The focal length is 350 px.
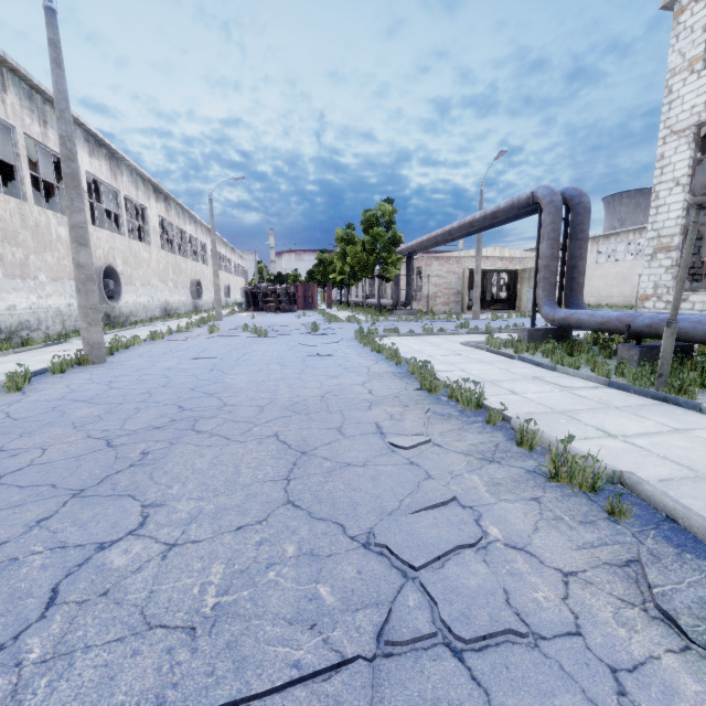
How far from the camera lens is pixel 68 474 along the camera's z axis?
3658mm

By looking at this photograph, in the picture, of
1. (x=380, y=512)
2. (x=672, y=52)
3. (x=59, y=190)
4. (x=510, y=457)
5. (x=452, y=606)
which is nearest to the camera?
(x=452, y=606)

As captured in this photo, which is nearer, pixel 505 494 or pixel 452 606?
pixel 452 606

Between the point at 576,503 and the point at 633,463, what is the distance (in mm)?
1272

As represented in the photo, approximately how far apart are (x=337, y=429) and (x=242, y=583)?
2.63m

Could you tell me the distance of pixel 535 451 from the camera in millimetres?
4082

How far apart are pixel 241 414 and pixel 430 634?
13.9 feet

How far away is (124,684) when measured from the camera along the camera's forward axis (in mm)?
1674

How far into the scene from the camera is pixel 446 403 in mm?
5926

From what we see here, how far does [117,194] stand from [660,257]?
2675 centimetres

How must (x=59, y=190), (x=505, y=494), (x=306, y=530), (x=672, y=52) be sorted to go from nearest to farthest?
(x=306, y=530) < (x=505, y=494) < (x=672, y=52) < (x=59, y=190)

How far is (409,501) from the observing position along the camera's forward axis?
10.2 ft

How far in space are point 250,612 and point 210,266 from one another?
153ft

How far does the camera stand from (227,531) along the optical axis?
276 centimetres

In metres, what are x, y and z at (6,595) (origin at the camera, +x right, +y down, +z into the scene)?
(-2.15, 1.50, 2.18)

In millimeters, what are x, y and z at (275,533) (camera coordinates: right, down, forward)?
(-601, 1393, 2727)

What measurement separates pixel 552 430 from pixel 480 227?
14.8 metres

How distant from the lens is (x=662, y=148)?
1198 centimetres

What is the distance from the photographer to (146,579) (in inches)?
90.3

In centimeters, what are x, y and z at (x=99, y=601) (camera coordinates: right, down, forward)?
(-153, 150, 213)

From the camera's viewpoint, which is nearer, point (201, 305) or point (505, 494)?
point (505, 494)

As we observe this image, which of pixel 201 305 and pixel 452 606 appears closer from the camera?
pixel 452 606

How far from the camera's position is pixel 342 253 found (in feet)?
135
